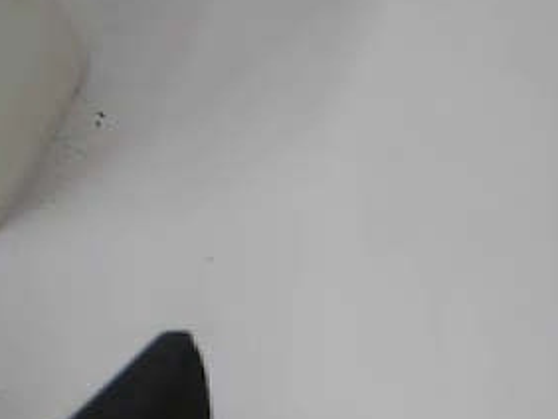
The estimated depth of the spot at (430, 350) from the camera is 15 in.
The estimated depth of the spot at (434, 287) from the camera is 15 in.
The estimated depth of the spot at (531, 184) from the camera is 16 in.
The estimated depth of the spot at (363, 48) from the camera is 18 in.
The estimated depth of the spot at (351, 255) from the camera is 16 in.
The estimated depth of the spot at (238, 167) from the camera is 17 in.
